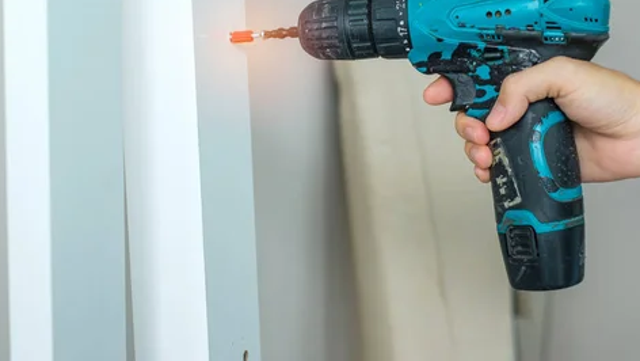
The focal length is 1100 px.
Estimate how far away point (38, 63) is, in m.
0.555
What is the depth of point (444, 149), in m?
0.836
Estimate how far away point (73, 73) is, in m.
0.562
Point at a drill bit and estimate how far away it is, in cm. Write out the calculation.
Position in the image: (263, 34)
Endpoints: (229, 38), (297, 31)
Span in pixels = √((297 − 229)² + (38 − 31)²) = 68 px
Real span ≈ 4.0 cm
Distance from the camera = focal length × real span ÷ span in pixels = 1100 × 4.0 ÷ 68 = 64.7 cm
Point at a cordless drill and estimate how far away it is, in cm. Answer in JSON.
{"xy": [476, 73], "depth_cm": 68.0}
